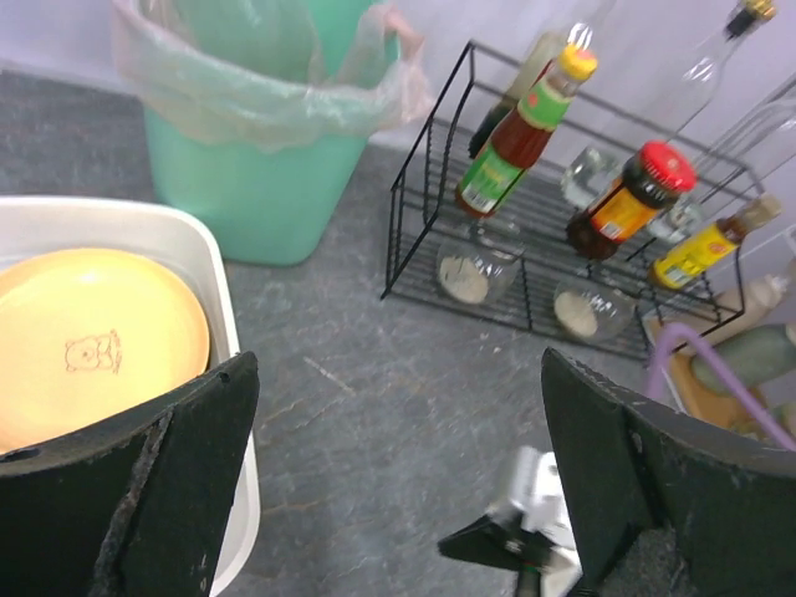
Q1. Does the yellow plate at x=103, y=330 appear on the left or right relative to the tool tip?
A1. Left.

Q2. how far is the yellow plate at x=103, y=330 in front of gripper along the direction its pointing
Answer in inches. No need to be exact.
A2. About 7 in.

